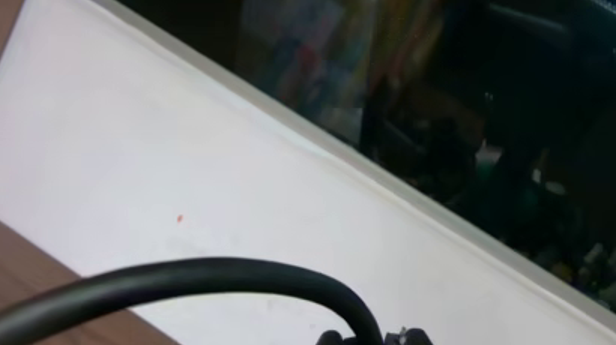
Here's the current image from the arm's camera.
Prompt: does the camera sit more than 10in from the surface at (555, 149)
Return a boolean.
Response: true

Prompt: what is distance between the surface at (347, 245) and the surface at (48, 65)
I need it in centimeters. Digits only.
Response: 51.7

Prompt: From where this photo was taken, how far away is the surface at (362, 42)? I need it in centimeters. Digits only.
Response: 66.7

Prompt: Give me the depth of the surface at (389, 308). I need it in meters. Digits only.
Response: 0.652

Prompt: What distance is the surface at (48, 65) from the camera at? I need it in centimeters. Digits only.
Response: 77.8

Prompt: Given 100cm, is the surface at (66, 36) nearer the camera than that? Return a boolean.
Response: true

